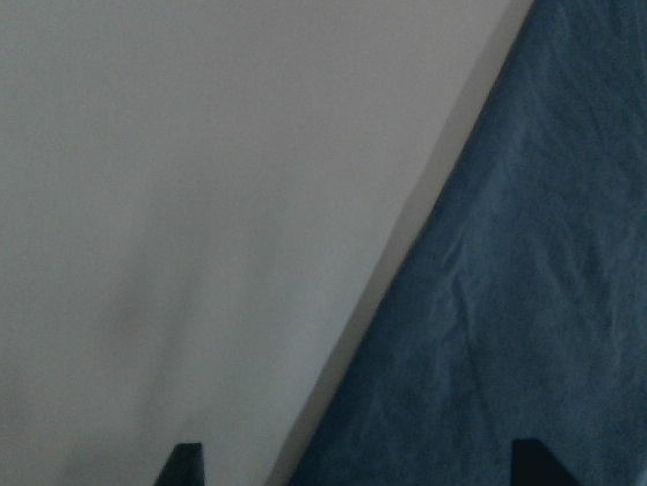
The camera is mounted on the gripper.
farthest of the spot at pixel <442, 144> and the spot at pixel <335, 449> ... The spot at pixel <442, 144>
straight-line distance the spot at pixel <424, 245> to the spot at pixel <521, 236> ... 58 mm
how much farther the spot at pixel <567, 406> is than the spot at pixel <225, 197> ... 63 mm
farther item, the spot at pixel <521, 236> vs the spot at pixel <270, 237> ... The spot at pixel <521, 236>
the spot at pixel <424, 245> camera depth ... 257 mm
